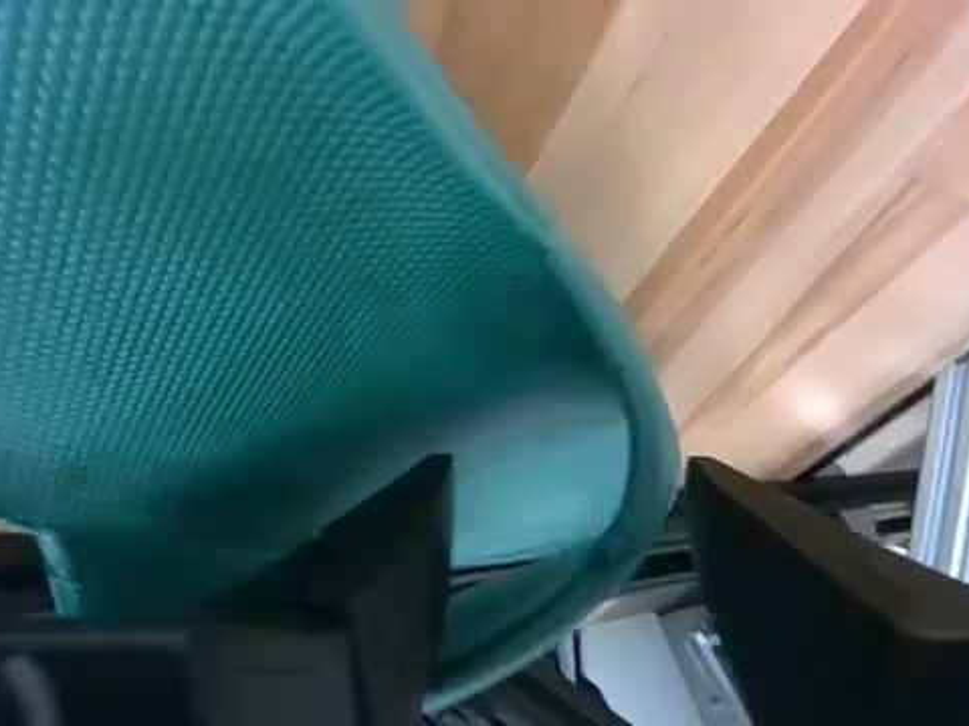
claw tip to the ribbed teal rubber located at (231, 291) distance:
6 centimetres.
